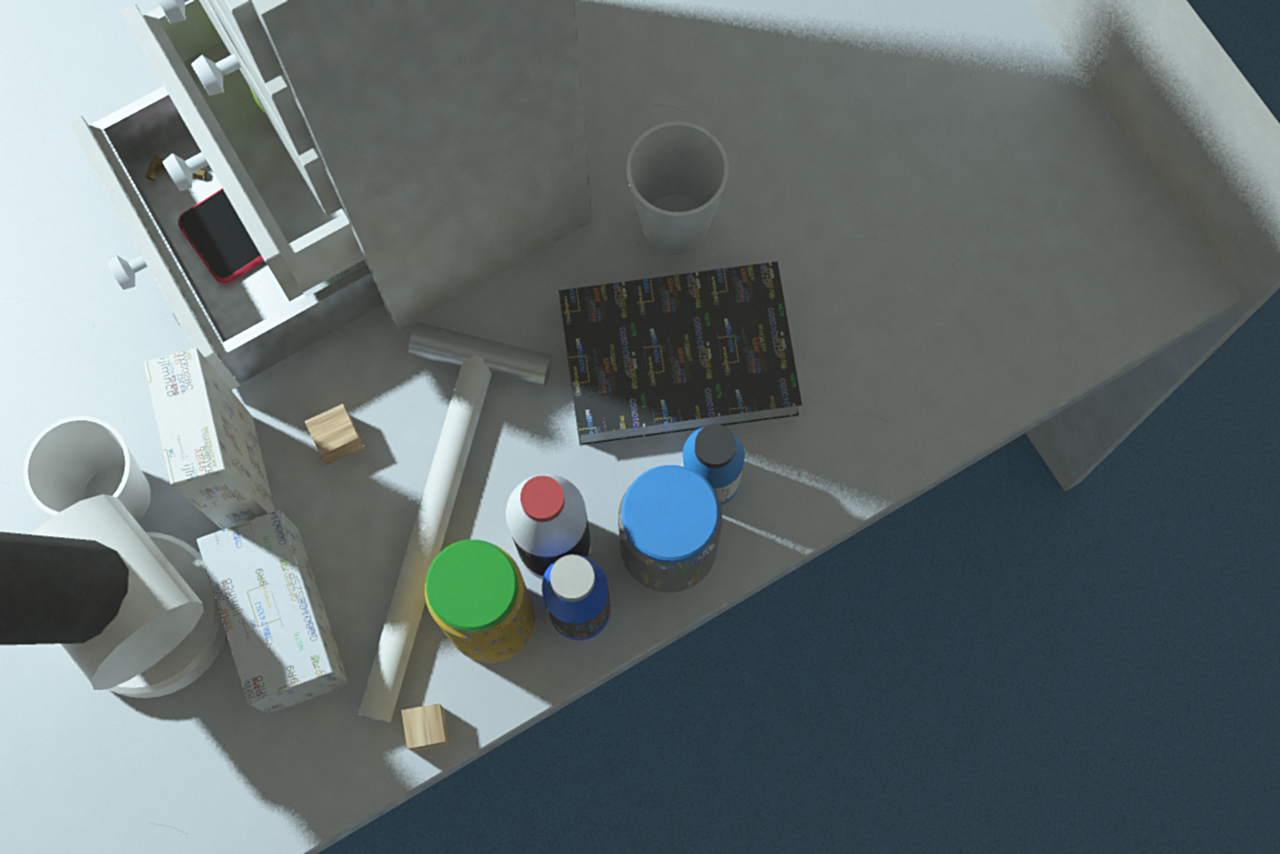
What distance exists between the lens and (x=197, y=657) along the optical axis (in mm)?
1289

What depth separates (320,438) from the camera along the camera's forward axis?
1.336 m

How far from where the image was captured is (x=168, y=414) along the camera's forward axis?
119.1 cm

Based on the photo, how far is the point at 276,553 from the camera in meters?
1.270

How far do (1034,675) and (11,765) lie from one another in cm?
112.4

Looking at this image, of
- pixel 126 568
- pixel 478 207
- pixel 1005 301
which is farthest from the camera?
pixel 1005 301

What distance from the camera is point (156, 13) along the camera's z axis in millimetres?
1264

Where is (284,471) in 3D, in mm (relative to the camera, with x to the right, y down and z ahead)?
(-278, 35, 1361)

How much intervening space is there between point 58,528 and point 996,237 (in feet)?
2.474

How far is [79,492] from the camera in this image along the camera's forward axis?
134.5 centimetres

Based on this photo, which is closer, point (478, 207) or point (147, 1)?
point (478, 207)

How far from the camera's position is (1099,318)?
139.1cm

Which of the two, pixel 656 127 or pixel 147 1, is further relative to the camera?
pixel 147 1

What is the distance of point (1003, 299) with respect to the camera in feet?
4.580

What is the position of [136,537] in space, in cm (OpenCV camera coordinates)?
(-34.9, 7.7, 120.8)

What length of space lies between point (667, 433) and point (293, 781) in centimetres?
38.8

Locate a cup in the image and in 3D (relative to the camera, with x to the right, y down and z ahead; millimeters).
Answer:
[83, 467], at (-428, 31, 1338)

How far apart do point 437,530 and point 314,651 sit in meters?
0.136
